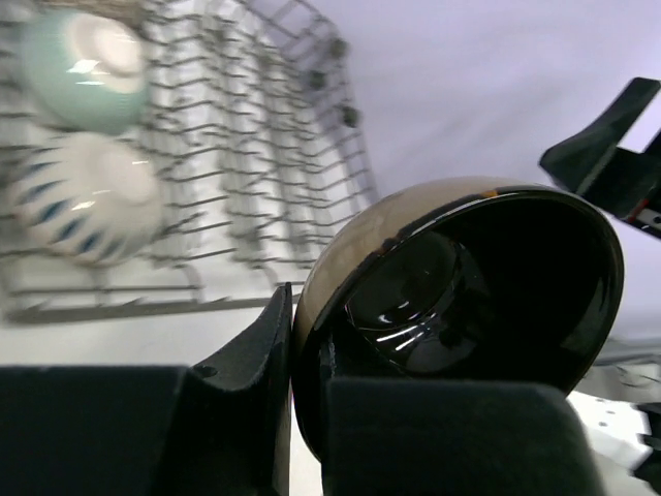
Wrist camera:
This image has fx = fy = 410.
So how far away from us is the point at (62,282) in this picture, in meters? It's 0.324 m away.
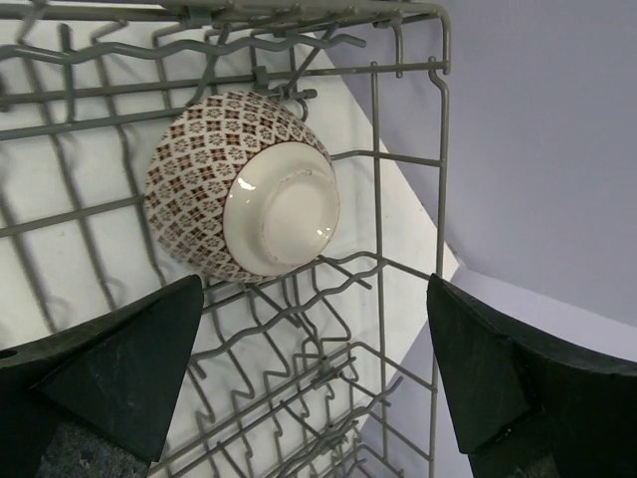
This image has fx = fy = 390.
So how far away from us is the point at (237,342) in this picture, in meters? It's 0.290 m away.
